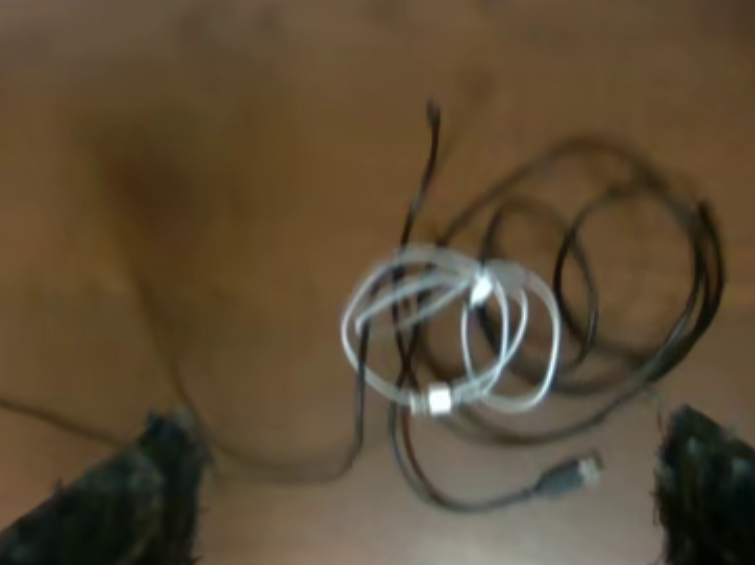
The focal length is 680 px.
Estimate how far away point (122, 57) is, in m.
0.660
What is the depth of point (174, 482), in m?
0.086
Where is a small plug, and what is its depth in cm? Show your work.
Pixel: (578, 472)
Edge pixels: (535, 486), (601, 466)
Size in the image = √((601 - 535)² + (486 - 466)²) = 69 px
Real size ≈ 4.5 cm
Depth = focal length · real size / size in the image = 680 · 4.5 / 69 = 44.3 cm
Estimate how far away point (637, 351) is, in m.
0.445
